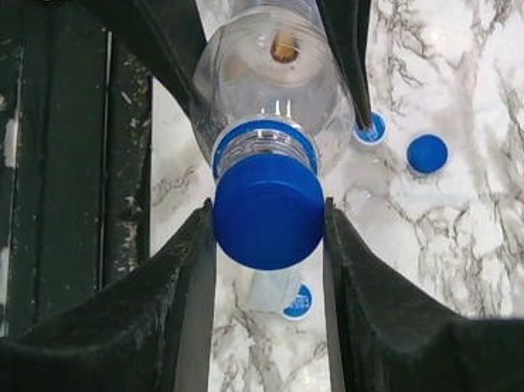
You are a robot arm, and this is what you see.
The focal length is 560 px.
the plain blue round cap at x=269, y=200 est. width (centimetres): 2.8
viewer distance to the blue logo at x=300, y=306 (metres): 0.394
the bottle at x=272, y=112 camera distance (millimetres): 179
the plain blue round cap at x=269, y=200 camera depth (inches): 5.5
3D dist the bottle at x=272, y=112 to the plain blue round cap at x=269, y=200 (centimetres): 4.7
